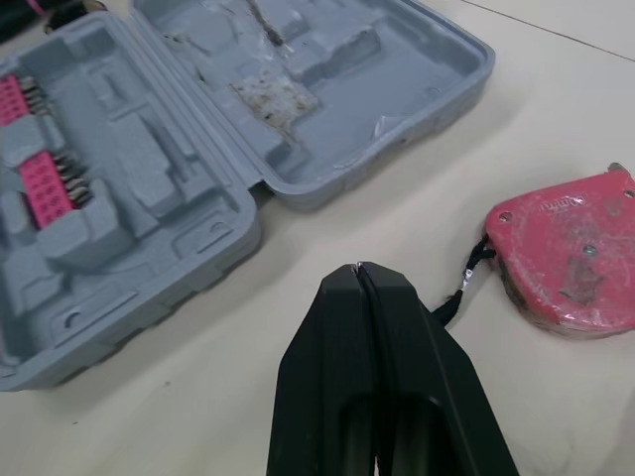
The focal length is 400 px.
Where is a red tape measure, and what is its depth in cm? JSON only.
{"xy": [571, 258], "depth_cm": 13.7}
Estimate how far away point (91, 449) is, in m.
0.138
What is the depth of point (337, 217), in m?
0.172
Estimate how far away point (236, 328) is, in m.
0.153
